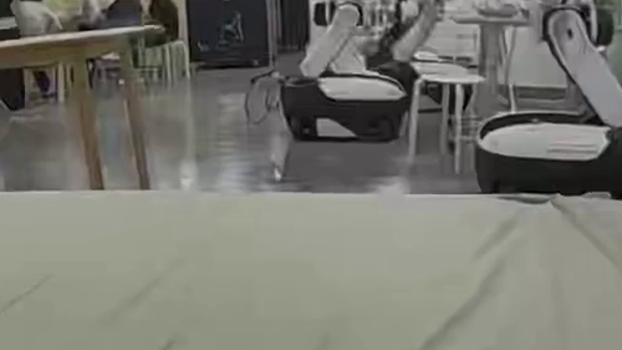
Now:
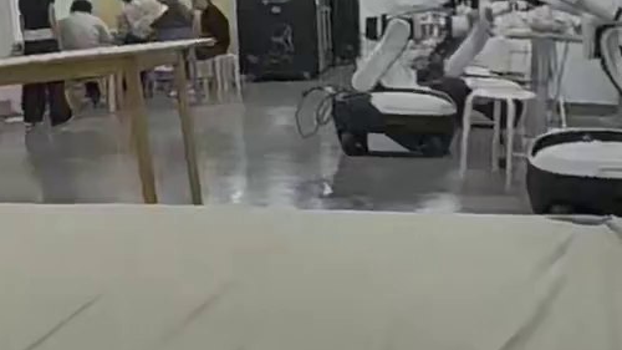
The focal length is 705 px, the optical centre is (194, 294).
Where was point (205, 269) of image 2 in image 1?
[148, 254]
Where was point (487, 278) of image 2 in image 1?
[430, 257]
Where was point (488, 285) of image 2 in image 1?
[432, 265]
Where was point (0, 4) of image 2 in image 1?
out of view
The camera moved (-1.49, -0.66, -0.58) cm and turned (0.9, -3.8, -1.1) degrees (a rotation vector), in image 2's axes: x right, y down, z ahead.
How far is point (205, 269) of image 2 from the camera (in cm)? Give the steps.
Match in image 1: (148, 254)
Lens distortion: small
With the camera's turn undone = (148, 254) rotated by (-0.9, 3.8, 1.1) degrees = (196, 265)
Parallax in x = 196 - 205 = -9 px, too small to triangulate
Depth ≈ 97.6 cm
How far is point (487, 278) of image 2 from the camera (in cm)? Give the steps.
Match in image 1: (430, 257)
Lens distortion: too large to triangulate
Depth ≈ 86.5 cm
